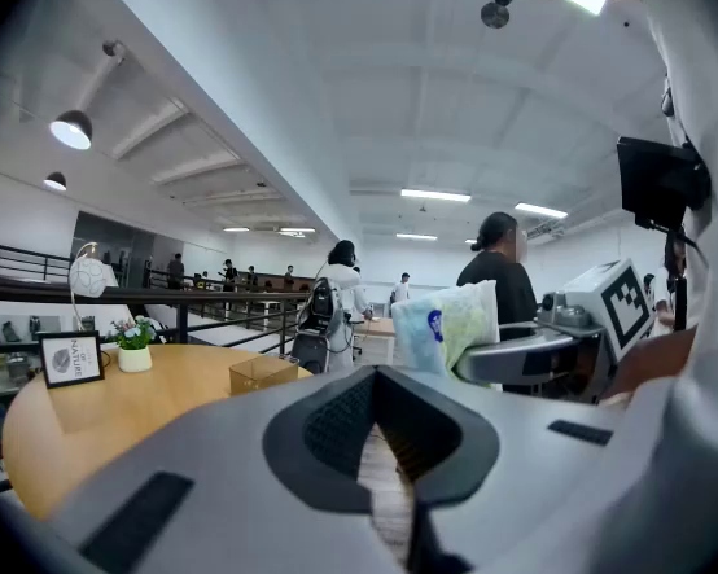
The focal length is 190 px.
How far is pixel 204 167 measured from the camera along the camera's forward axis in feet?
9.61

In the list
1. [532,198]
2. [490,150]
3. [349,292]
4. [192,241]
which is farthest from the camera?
[192,241]

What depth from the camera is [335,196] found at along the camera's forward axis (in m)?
2.99

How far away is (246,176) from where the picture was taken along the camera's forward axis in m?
3.38

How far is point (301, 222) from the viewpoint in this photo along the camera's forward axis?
5.17m

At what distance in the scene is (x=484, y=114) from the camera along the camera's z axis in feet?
5.45

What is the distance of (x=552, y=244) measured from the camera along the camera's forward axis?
3350 mm

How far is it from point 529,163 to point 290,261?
5.75 m

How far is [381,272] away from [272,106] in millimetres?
4334

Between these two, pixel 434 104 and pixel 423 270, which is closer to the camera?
pixel 434 104

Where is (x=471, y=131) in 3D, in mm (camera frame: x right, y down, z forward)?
(1536, -2151, 1971)

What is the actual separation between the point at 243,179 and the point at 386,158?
9.839ft

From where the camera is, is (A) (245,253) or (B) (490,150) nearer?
(B) (490,150)

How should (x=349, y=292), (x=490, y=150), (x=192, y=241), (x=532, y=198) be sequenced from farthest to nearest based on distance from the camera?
(x=192, y=241) → (x=532, y=198) → (x=490, y=150) → (x=349, y=292)

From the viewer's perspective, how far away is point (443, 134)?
2.15m

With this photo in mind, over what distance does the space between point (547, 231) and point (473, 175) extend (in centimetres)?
227.2

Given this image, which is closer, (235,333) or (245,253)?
(235,333)

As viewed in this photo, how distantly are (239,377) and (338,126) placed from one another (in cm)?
314.1

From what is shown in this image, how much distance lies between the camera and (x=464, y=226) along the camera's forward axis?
4.49 meters

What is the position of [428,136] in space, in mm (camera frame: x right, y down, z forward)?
(981, -2172, 2248)

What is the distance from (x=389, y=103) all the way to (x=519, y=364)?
2939 millimetres

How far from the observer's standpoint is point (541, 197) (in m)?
2.78

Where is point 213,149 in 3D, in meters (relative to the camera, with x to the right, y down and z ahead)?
(-2.681, -2.399, 2.592)
